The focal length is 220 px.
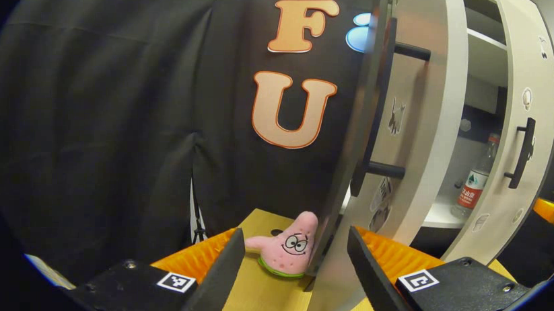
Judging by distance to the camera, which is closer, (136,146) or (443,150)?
(443,150)

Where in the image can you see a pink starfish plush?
[287,246]

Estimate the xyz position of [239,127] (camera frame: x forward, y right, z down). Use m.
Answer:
(0.901, -0.162, -0.134)

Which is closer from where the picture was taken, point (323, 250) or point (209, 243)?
point (209, 243)

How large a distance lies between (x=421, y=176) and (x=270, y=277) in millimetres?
552

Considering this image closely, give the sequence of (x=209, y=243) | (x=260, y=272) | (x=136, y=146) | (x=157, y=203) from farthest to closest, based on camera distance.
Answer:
(x=157, y=203) → (x=136, y=146) → (x=260, y=272) → (x=209, y=243)

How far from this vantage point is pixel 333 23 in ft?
2.306

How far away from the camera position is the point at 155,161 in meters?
0.753

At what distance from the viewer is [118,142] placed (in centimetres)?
58.2

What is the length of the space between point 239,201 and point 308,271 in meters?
0.596

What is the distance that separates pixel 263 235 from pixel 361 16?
3.515 feet

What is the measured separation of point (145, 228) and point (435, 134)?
38.11 inches

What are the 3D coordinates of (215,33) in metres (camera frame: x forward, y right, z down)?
(0.809, -0.300, -0.617)

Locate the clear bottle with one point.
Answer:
[473,183]

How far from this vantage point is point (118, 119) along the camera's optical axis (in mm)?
561

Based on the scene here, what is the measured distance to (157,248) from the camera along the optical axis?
0.784m

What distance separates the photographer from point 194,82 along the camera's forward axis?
2.805 feet

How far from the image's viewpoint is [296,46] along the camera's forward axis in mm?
763

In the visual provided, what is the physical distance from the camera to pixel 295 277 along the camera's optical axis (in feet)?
1.655
